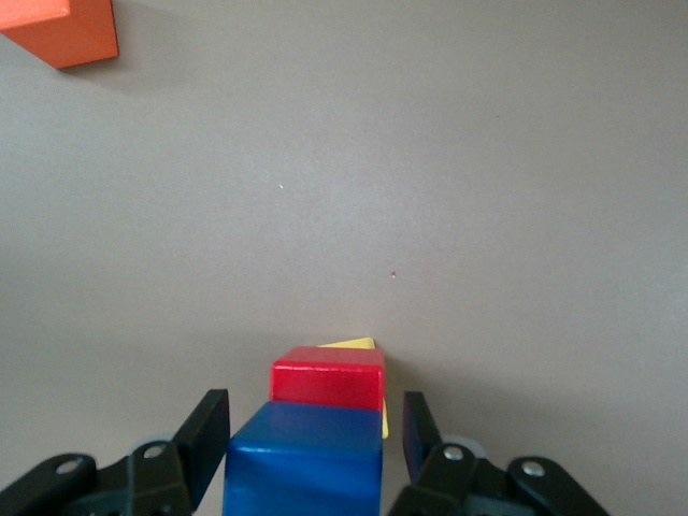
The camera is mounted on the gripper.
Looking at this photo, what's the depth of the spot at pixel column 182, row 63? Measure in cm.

29.2

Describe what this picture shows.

A black two-fingered gripper is positioned around a blue block, with red and yellow blocks just beyond it and an orange block in the top left corner of a plain grey surface.

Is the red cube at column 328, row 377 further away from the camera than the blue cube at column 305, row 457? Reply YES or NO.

YES

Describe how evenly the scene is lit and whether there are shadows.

Soft, fairly dim light with faint shadows

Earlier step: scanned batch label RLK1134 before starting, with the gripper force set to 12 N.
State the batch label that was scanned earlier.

RLK1134

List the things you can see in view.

Blue, red, yellow and orange blocks, black gripper fingers, grey surface

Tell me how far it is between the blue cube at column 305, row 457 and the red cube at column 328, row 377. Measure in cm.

4.5

